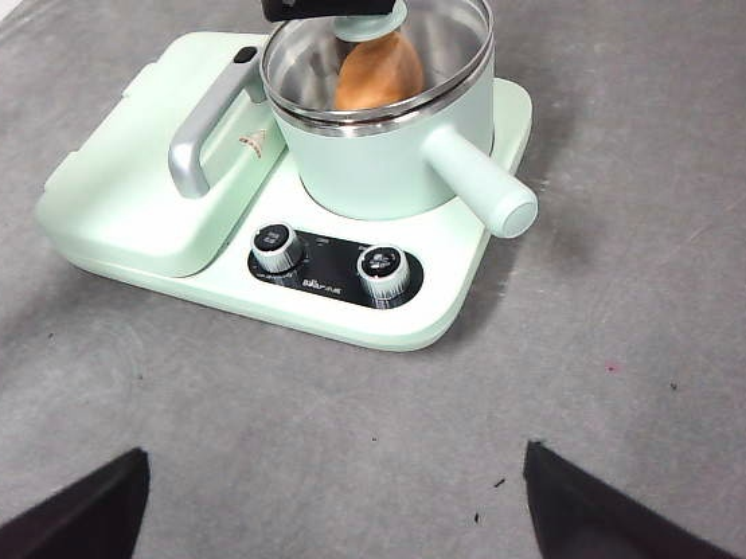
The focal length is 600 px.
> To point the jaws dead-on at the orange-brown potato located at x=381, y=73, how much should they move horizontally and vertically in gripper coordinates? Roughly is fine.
right: 3 cm, up: 8 cm
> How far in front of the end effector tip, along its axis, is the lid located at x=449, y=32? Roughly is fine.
around 37 cm
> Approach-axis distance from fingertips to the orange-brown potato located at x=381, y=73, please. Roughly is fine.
around 33 cm
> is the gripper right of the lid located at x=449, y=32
no
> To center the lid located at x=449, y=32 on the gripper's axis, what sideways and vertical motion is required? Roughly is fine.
right: 8 cm, up: 11 cm
